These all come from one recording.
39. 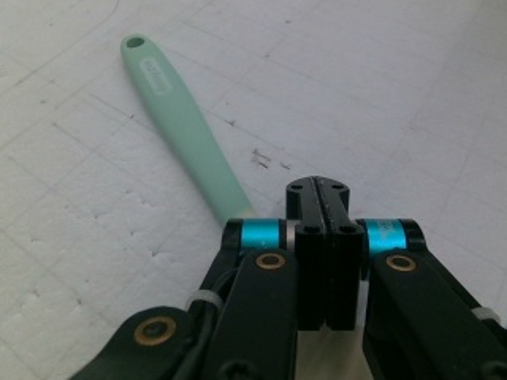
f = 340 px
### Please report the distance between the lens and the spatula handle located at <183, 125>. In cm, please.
13 cm

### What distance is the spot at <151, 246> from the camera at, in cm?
11 cm

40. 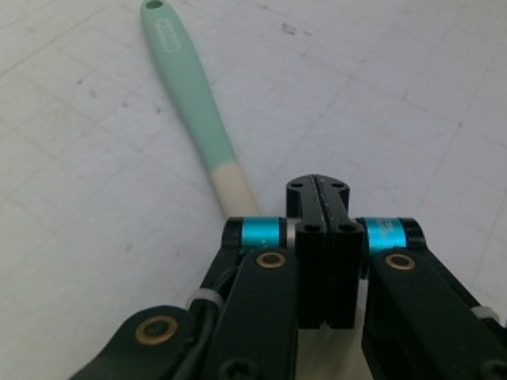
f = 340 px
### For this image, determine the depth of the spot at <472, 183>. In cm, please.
12 cm

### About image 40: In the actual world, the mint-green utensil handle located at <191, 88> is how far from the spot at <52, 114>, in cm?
5 cm

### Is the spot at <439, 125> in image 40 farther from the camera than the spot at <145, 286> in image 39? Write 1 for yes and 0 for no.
1

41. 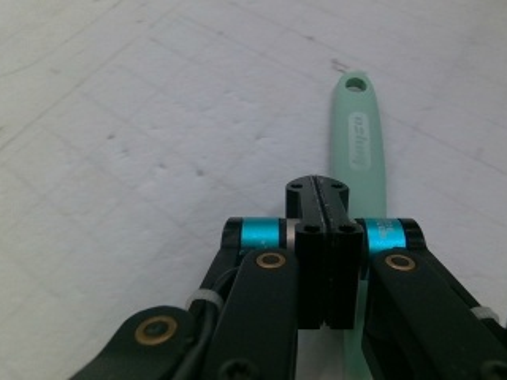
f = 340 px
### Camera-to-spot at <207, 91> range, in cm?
14 cm

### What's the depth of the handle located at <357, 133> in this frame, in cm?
12 cm

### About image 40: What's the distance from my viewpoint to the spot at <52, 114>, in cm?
14 cm

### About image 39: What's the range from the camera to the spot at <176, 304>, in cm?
10 cm

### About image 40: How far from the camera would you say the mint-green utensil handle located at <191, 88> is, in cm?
14 cm

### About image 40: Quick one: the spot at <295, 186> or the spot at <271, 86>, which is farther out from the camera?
the spot at <271, 86>

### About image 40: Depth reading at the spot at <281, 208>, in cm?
11 cm

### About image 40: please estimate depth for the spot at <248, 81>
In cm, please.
14 cm

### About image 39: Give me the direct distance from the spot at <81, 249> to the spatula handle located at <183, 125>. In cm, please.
5 cm

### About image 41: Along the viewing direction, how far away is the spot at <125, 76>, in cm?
15 cm

